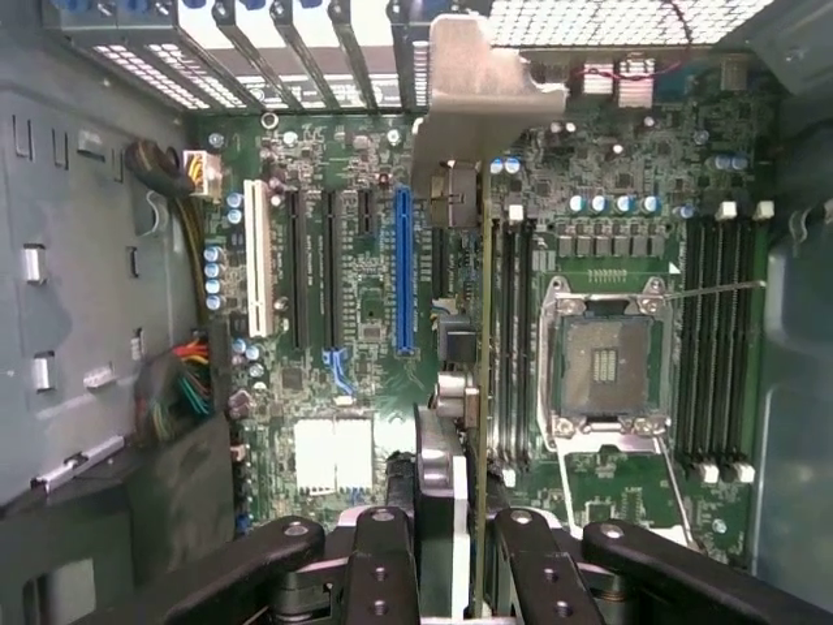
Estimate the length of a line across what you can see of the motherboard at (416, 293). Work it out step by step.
Actual size: about 31.7 cm
Opposite edges: (208, 280), (762, 317)
Apparent size = sqrt((762 - 208)^2 + (317 - 280)^2) = 555 px
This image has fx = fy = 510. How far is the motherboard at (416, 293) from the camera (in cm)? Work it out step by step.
Distance = focal length * actual size / apparent size = 510 * 31.7 / 555 = 29.1 cm
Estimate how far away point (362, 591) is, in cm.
7.8
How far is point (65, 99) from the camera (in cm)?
19.2
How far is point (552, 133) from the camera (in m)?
0.281
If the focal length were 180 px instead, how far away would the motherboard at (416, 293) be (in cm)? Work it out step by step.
Distance = focal length * actual size / apparent size = 180 * 31.7 / 555 = 10.3 cm
